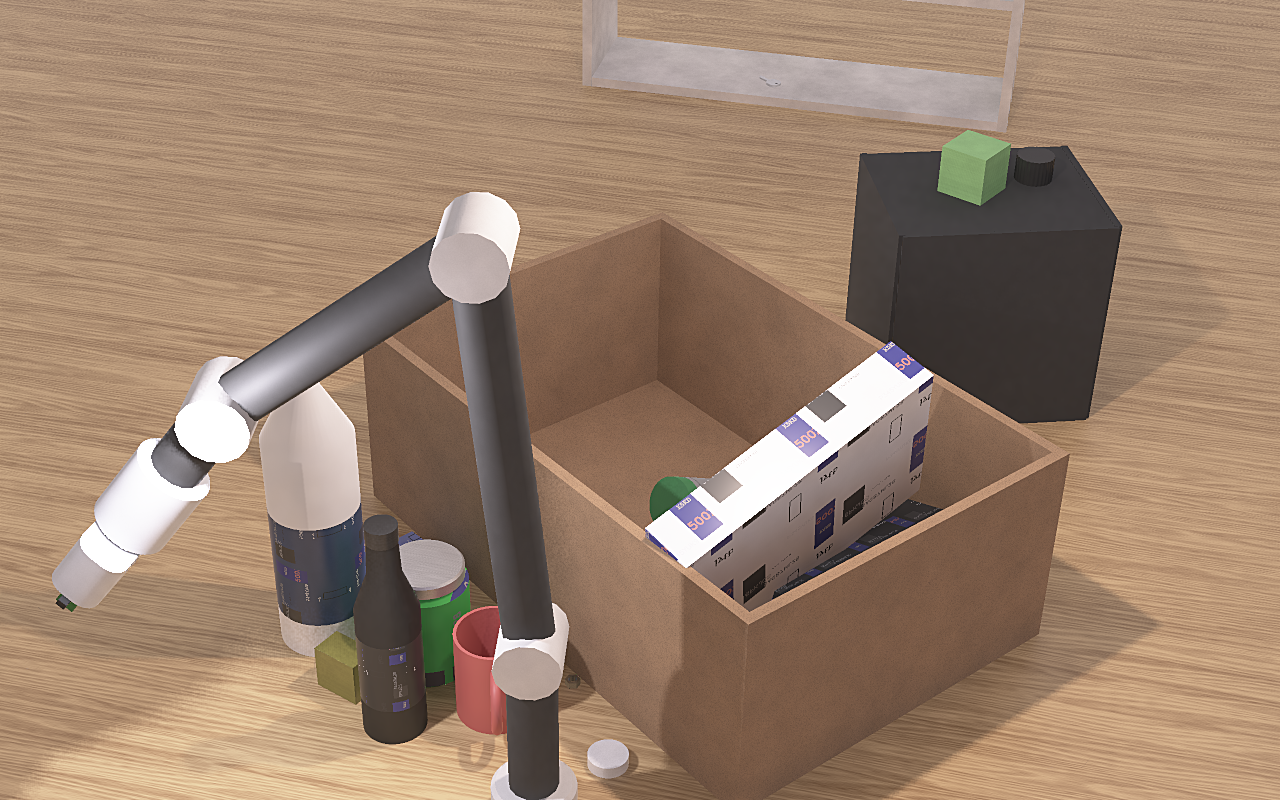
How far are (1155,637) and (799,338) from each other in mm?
475

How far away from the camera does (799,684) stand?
5.380 feet

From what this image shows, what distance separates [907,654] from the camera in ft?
5.692

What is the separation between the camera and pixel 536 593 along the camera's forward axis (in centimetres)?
151.3

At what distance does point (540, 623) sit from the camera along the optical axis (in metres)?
1.530

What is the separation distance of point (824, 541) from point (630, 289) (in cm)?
49.0

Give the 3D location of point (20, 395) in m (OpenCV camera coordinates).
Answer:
(-0.725, -0.005, 2.210)

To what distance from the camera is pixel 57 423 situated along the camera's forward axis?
2163mm

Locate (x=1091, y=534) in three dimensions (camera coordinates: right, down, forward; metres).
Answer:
(0.483, 0.144, 2.019)

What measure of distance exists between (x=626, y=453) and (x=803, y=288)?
1.452 feet

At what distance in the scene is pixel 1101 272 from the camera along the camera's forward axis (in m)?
2.090

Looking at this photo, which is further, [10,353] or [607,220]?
[607,220]

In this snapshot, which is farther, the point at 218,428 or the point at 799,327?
the point at 799,327

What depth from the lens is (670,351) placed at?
87.00 inches

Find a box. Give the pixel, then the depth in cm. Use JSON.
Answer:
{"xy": [807, 483], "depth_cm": 167.4}

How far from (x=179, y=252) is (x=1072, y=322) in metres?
1.164

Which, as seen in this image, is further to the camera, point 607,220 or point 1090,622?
point 607,220

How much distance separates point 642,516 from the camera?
2028 millimetres
